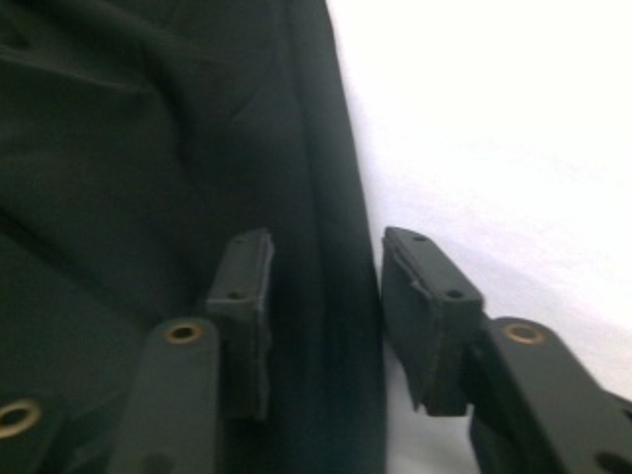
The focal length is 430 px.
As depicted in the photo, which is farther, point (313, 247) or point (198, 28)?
point (198, 28)

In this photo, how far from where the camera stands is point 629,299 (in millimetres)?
128

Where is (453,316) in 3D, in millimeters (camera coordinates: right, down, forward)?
(23, 14, 75)

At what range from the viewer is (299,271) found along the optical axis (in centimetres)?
13.8

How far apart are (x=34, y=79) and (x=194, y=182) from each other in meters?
0.08

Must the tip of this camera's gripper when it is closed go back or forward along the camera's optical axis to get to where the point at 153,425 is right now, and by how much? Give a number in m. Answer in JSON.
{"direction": "back", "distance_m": 0.062}

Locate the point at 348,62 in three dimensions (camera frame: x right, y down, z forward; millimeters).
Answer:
(12, -69, 169)

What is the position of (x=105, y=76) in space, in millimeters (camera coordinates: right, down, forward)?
(-85, -65, 167)

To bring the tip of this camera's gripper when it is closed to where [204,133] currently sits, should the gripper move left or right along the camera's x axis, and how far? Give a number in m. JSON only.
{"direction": "left", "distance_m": 0.043}

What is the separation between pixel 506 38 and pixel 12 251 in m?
0.20

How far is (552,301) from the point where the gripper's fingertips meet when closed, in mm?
71

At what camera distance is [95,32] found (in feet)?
0.56

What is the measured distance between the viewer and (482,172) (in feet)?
0.48

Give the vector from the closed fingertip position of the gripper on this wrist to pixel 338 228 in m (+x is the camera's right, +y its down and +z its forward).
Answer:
(0.006, -0.011, 0.026)

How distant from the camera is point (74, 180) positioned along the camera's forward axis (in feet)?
0.53

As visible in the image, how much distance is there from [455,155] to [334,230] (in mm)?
49

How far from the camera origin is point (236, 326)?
0.07 m

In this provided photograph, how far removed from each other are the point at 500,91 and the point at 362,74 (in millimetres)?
50

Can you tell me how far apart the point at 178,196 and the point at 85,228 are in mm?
37

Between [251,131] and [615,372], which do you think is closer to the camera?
[615,372]

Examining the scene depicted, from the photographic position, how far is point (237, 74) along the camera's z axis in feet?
0.54

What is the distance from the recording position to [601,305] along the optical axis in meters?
0.13

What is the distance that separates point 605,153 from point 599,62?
38 millimetres

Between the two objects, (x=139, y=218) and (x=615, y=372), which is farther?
(x=139, y=218)

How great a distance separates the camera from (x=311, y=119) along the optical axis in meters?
0.16
